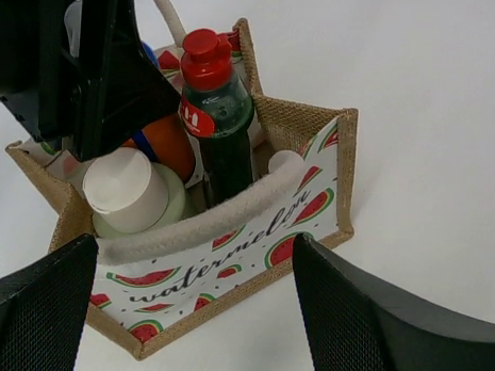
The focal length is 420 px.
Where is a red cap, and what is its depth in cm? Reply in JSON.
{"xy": [207, 59], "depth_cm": 23.6}
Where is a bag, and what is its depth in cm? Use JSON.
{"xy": [164, 279], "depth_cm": 26.3}
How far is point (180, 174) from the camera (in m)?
0.305
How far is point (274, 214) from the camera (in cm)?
27.4
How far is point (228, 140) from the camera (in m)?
0.270
